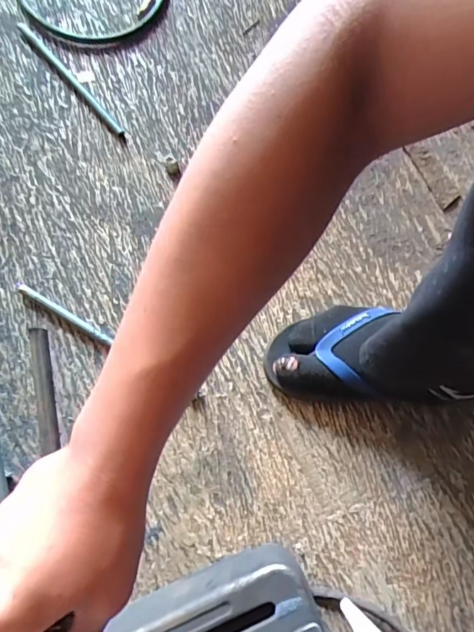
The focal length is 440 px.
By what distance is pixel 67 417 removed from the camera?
19.90 inches

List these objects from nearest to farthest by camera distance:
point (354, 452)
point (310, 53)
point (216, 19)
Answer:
1. point (310, 53)
2. point (354, 452)
3. point (216, 19)

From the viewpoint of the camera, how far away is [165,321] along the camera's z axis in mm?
206

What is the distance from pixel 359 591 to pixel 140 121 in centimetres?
64.3

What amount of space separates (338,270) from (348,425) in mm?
194

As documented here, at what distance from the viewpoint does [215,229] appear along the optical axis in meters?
0.191

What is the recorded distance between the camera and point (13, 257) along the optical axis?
557mm

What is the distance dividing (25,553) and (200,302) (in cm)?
14.7

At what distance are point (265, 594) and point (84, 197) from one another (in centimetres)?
50.5

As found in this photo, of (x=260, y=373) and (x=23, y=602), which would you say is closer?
(x=23, y=602)

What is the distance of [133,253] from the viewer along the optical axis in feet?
1.859

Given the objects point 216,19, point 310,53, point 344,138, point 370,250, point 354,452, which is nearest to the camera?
point 310,53

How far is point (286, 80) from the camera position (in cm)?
17.3

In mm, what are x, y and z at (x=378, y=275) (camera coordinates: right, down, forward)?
(183, -52, 569)

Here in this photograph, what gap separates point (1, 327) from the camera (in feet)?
1.738

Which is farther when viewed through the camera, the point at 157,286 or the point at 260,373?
the point at 260,373

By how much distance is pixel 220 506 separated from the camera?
48.0 cm

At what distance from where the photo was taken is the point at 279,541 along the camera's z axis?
47.3cm

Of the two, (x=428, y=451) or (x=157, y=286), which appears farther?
(x=428, y=451)

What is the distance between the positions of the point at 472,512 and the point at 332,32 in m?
0.509

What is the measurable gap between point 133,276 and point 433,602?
49.8 centimetres

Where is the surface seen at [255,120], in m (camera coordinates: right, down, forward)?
(0.008, -0.079, 0.178)

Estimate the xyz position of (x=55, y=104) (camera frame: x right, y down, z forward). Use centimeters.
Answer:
(-25.6, -29.8, 62.4)
